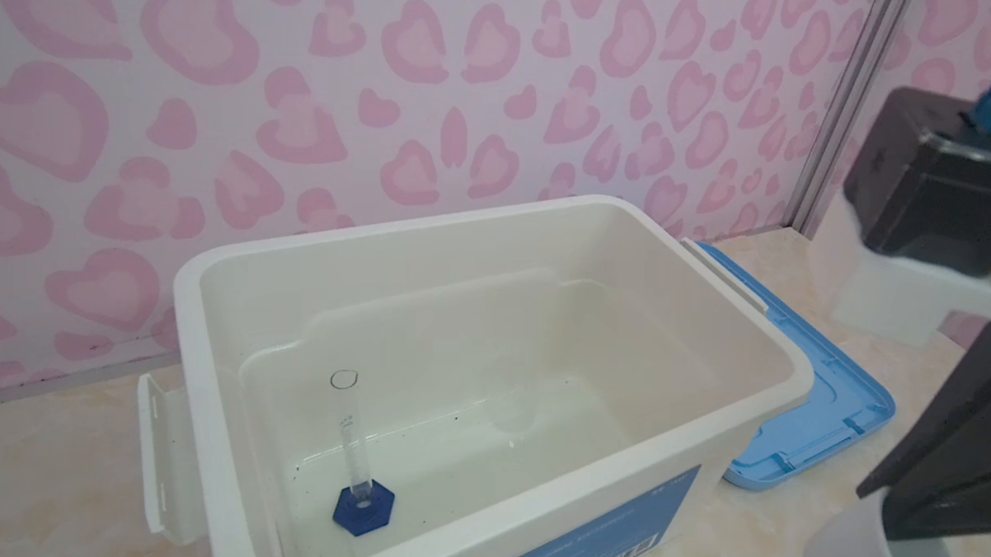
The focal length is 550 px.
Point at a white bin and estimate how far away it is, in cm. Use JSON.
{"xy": [404, 234], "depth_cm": 37.9}
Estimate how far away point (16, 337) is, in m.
0.447
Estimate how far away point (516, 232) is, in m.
0.431
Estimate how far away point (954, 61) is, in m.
0.706
